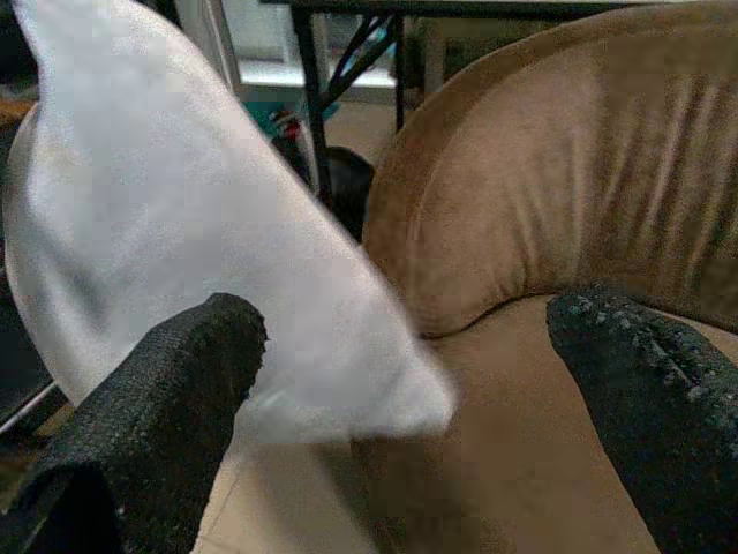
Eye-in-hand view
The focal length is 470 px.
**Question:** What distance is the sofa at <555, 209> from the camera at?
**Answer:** 626mm

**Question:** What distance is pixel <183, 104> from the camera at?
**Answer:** 188mm

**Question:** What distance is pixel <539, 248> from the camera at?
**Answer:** 649mm

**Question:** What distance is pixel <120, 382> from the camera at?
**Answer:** 67mm

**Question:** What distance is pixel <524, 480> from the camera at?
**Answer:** 487mm

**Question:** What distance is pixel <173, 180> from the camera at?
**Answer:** 191mm

